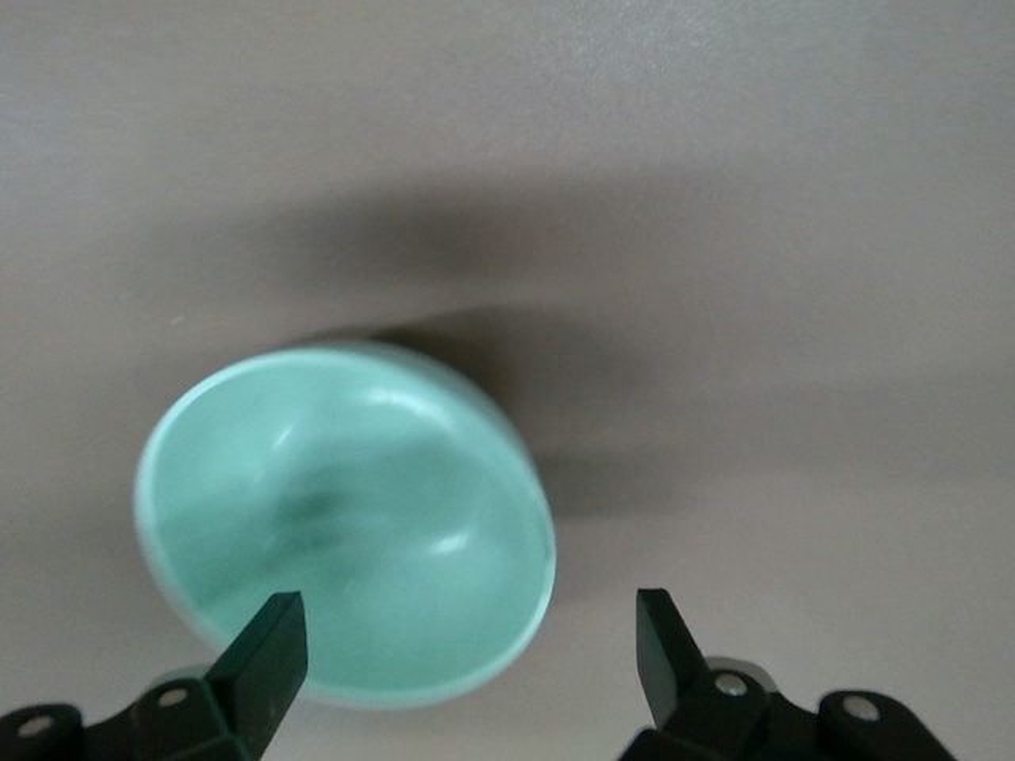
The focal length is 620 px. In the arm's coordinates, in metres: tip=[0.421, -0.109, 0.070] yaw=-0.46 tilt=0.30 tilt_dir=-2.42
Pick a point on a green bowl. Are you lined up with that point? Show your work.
Green bowl: pixel (346, 474)
Where the gripper would land: (498, 487)
Offset right in the picture ≈ -0.059 m
Offset up in the picture ≈ -0.004 m
Picture right, in the arm's axes = (cos(yaw), sin(yaw)) = (cos(-0.46), sin(-0.46)) = (0.896, -0.444)
Picture up, in the arm's axes = (-sin(yaw), cos(yaw)) = (0.444, 0.896)
Move = offset right × picture right + offset up × picture up = -0.059 × (0.896, -0.444) + (-0.004) × (0.444, 0.896) = (-0.055, 0.023) m
Goal = tip + move = (0.421, -0.109) + (-0.055, 0.023) = (0.366, -0.086) m
Distance to move = √((-0.055)² + 0.023²) = 0.060 m
Lined up (within 0.02 m)? 0.060 ≥ 0.02, so no
